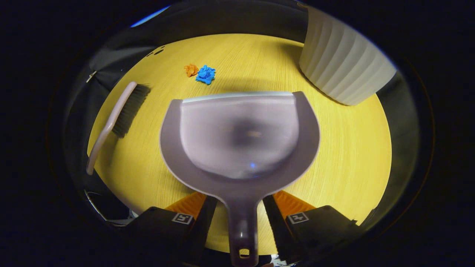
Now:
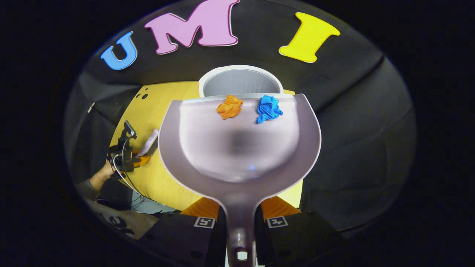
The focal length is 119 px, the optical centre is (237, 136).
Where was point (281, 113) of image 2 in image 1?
moved
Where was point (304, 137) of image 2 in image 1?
moved
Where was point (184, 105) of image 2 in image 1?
moved
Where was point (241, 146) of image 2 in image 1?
moved
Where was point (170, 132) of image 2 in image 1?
moved
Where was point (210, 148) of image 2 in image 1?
moved
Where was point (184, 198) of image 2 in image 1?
hidden
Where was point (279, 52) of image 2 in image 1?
out of view
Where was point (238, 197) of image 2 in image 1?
moved
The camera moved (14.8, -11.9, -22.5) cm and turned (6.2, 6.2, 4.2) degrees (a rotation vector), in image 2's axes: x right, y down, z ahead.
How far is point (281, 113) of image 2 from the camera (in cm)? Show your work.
Match in image 1: it moved, so can't triangulate
Depth ≈ 16.6 cm
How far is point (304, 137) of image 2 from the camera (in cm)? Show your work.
Match in image 1: it moved, so can't triangulate
Depth ≈ 14.6 cm
